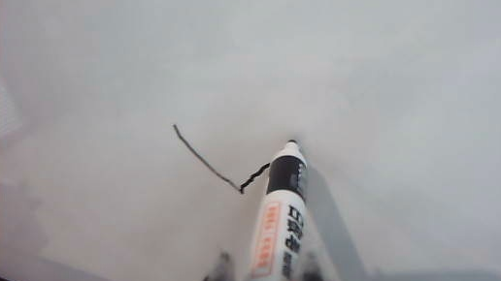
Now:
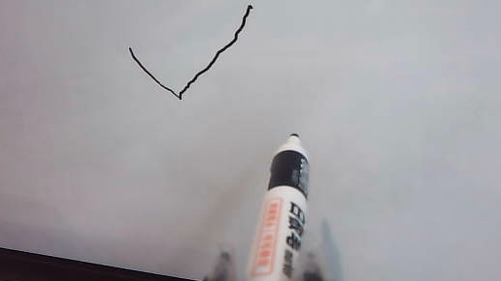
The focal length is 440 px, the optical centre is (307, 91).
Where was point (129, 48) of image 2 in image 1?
[174, 126]
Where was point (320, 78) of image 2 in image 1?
[452, 196]
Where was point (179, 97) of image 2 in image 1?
[240, 190]
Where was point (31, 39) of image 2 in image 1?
[62, 106]
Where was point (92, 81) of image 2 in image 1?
[135, 160]
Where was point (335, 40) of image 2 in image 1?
[482, 147]
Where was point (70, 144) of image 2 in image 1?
[119, 223]
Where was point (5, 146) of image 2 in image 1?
[54, 214]
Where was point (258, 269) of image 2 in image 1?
moved
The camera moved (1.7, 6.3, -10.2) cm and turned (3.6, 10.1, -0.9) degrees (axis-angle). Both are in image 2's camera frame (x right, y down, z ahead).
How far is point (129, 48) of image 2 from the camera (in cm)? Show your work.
In image 1: (174, 126)
Lens distortion: small
Without the rotation = (174, 126) rotated by (-3.6, -10.1, 0.9) degrees = (81, 155)
Shift in y = 155 - 48 = 107 px
Pixels from centre = 155 - 91 = 64 px
Depth = (focal length · move down - pixels from centre · move ahead) / shift = (440 · 6.3 - 64 · (-10.2)) / 107 = (2772 - (-652.8)) / 107 = 3424.8 / 107 = 32.0 cm
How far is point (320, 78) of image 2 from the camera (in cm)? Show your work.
In image 1: (452, 196)
Lens distortion: small
Without the rotation = (452, 196) rotated by (-3.6, -10.1, 0.9) degrees = (370, 222)
Shift in y = 222 - 78 = 144 px
Pixels from centre = 222 - 91 = 131 px
Depth = (focal length · move down - pixels from centre · move ahead) / shift = (440 · 6.3 - 131 · (-10.2)) / 144 = (2772 - (-1336.2)) / 144 = 4108.2 / 144 = 28.5 cm
